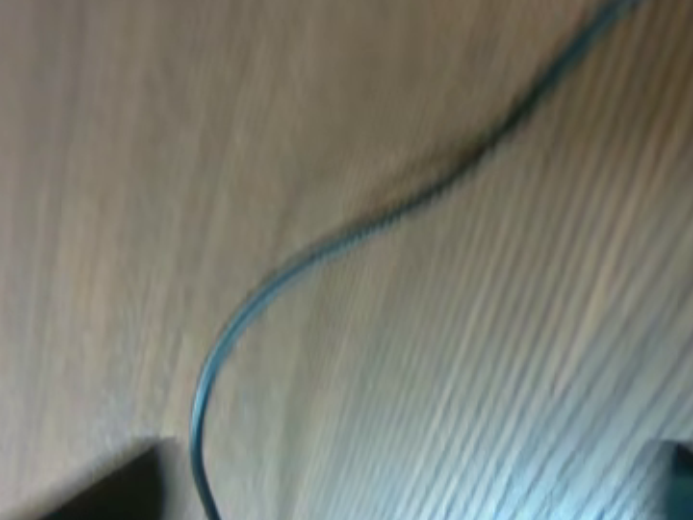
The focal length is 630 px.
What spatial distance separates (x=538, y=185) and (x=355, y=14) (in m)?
0.070

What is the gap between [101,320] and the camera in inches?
11.71

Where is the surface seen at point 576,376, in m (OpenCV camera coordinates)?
(0.048, 0.024, 0.126)

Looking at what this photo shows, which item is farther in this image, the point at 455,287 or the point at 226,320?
the point at 226,320

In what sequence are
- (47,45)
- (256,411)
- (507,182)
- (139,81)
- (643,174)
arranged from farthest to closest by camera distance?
(47,45)
(139,81)
(256,411)
(507,182)
(643,174)

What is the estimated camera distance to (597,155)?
117mm

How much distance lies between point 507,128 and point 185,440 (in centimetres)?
18.2

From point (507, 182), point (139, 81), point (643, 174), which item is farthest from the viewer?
point (139, 81)

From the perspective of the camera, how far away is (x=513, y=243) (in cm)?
13.3

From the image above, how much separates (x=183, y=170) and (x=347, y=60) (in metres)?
0.091

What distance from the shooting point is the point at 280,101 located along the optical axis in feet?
0.614

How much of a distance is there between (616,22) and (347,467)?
136mm

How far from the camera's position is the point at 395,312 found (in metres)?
0.162

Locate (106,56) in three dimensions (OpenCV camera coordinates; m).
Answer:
(-0.097, -0.084, 0.267)

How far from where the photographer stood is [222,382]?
22.7 centimetres

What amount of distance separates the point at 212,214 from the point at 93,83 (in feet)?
0.340

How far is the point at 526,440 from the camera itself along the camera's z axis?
13.6 centimetres

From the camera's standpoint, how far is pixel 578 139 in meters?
0.119

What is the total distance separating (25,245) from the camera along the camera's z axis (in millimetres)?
358

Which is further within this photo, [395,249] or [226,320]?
[226,320]

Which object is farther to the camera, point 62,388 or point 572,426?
point 62,388

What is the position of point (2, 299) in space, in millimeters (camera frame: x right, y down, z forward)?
(-201, 23, 398)
